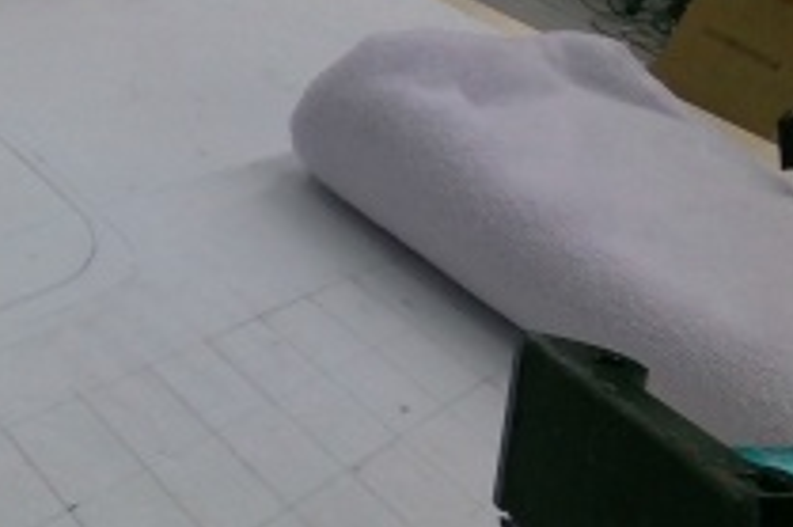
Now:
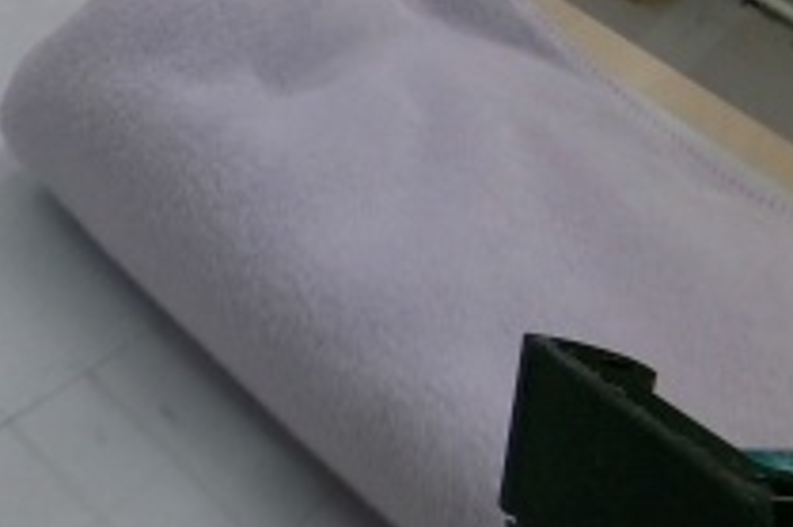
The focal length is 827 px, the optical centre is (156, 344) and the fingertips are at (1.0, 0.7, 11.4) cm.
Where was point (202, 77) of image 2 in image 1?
[431, 87]
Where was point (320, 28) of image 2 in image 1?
[501, 72]
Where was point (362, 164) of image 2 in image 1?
[539, 143]
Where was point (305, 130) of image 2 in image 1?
[499, 124]
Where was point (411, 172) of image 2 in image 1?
[571, 154]
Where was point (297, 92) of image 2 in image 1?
[487, 107]
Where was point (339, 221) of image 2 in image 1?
[532, 168]
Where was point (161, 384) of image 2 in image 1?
[402, 288]
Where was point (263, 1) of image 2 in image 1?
[466, 49]
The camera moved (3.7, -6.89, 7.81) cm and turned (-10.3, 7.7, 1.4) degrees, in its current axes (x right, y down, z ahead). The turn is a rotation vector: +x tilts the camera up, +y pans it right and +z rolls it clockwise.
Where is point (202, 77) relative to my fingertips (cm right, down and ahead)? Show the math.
In image 1: (431, 87)
Lens distortion: small
Without the rotation = (431, 87) rotated by (10.3, -7.7, -1.4) degrees = (319, -81)
Parallax in y = -81 - 77 = -158 px
Pixels from centre = -81 - 344 = -425 px
Depth = (focal length * move down - pixels from centre * move ahead) / parallax = (827 * (-6.89) - (-425) * 7.81) / (-158) = (-5698.03 - (-3319.25)) / (-158) = -2378.78 / (-158) = 15.1 cm
Right of the camera = (x - centre x) * depth / focal length = (202 - 156) * 15.1 / 827 = 0.8 cm
Down from the camera = (y - centre y) * depth / focal length = (77 - 344) * 15.1 / 827 = -4.9 cm
From the fingertips = (right, down, depth) - fingertips = (0.8, -4.9, 15.1) - (1.0, 0.7, 11.4) = (-0.2, -5.6, 3.7) cm
If I closed now, would that point be between the fingertips? no
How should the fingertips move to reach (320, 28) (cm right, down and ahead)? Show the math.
In image 1: (501, 72)
Lens distortion: small
Without the rotation = (501, 72) rotated by (10.3, -7.7, -1.4) degrees = (389, -95)
Parallax in y = -95 - 28 = -123 px
Pixels from centre = -95 - 344 = -439 px
Depth = (focal length * move down - pixels from centre * move ahead) / parallax = (827 * (-6.89) - (-439) * 7.81) / (-123) = (-5698.03 - (-3428.59)) / (-123) = -2269.44 / (-123) = 18.5 cm
Right of the camera = (x - centre x) * depth / focal length = (320 - 156) * 18.5 / 827 = 3.7 cm
Down from the camera = (y - centre y) * depth / focal length = (28 - 344) * 18.5 / 827 = -7.1 cm
From the fingertips = (right, down, depth) - fingertips = (3.7, -7.1, 18.5) - (1.0, 0.7, 11.4) = (2.7, -7.8, 7.1) cm
If I closed now, would that point be between the fingertips? no
